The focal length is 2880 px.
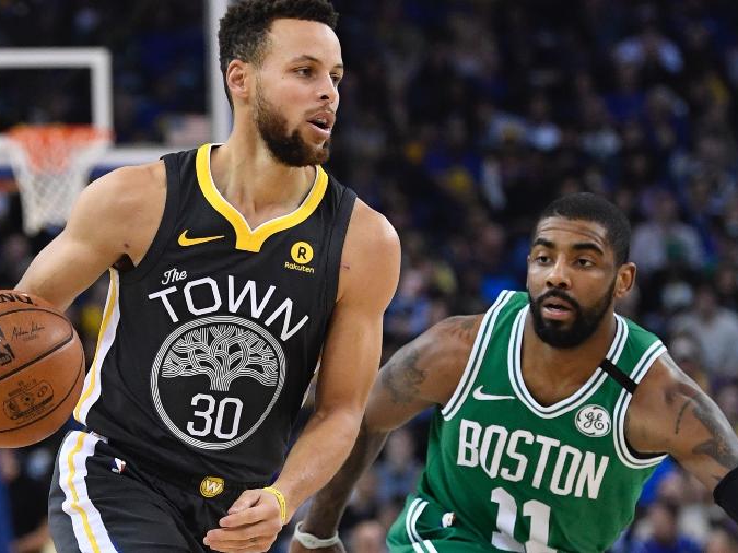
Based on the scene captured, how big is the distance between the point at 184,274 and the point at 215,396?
0.35m

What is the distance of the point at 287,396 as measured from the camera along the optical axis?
26.9ft

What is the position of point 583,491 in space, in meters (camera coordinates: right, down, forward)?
(0.69, 0.69, 9.29)

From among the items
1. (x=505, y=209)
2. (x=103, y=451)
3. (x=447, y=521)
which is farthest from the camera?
(x=505, y=209)

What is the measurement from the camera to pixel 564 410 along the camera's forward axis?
9.30 m

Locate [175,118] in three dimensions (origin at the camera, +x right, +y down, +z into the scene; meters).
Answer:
(-1.43, -1.17, 21.28)

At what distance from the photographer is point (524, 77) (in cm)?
3105

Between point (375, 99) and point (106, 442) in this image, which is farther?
point (375, 99)

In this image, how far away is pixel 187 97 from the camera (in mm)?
27893

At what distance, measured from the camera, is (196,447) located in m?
7.96

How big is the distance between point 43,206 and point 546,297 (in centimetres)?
734

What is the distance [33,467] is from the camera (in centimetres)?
1944

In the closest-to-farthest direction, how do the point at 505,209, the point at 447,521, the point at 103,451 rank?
the point at 103,451 < the point at 447,521 < the point at 505,209

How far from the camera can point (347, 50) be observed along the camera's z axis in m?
30.8

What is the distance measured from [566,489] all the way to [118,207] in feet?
6.86

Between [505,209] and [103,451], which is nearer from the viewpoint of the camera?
[103,451]

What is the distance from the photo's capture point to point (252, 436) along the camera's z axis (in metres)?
8.10

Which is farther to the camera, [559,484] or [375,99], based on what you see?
[375,99]

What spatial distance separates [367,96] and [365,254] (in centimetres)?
2133

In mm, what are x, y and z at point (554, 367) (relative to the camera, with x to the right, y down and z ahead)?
(608, 298, 9411)

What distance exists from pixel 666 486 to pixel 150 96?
379 inches

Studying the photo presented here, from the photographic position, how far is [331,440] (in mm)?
8043

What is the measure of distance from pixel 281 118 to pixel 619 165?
21.4 m
